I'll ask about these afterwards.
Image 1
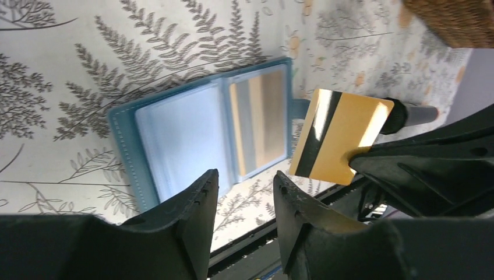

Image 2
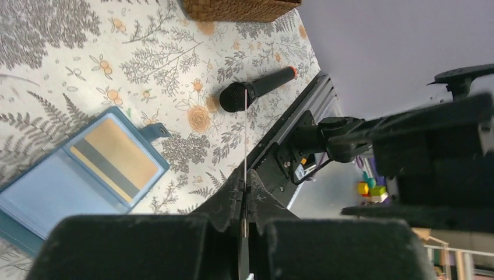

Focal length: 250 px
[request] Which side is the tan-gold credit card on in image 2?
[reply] left
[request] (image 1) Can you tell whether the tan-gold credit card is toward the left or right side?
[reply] right
